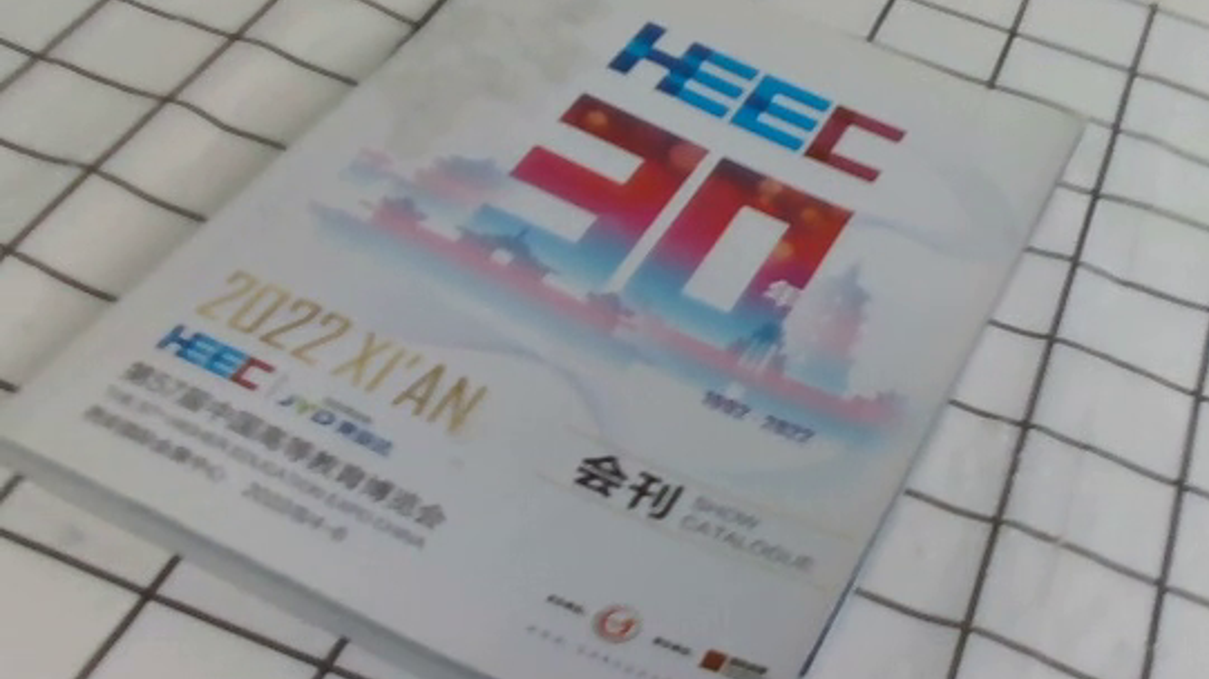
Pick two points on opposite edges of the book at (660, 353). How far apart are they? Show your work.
Actual size ≈ 21.7 cm
Edge pixels: (277, 161), (904, 476)
Size in pixels = √((904 - 277)² + (476 - 161)²) = 702 px
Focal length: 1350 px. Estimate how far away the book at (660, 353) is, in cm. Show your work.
Distance from the camera = focal length × actual size / size in pixels = 1350 × 21.7 / 702 = 41.7 cm
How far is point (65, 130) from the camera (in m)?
0.435
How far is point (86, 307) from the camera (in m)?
0.397
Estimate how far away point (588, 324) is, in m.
0.404
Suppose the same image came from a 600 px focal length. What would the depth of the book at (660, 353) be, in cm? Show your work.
Distance from the camera = focal length × actual size / size in pixels = 600 × 21.7 / 702 = 18.5 cm
